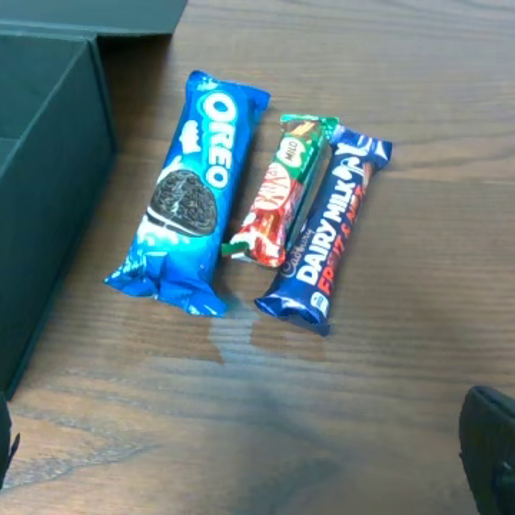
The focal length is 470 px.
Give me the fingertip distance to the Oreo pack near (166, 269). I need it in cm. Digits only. 12.6
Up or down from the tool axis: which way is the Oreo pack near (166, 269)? down
